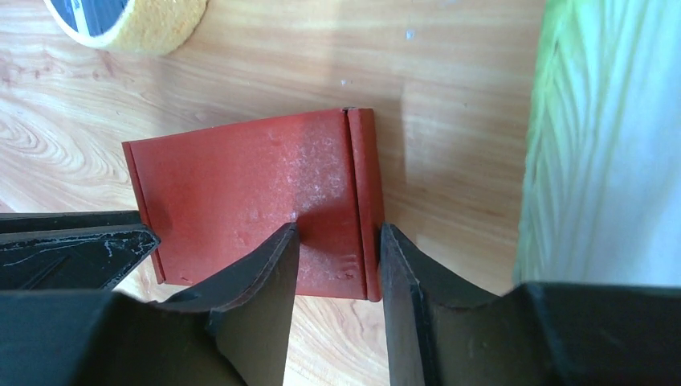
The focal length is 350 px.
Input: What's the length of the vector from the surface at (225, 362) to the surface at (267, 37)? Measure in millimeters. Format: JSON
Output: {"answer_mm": 155}
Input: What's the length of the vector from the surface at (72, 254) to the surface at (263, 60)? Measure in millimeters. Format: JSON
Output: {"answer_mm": 124}
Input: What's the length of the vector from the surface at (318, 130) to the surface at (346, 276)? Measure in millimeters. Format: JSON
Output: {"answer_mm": 61}
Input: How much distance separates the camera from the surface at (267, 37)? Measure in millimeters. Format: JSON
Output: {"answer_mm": 171}
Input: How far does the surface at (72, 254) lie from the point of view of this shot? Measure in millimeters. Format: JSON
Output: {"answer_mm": 146}
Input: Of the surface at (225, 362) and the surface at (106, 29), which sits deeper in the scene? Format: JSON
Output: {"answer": "surface at (106, 29)"}
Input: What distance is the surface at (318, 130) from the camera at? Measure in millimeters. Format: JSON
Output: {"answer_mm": 135}
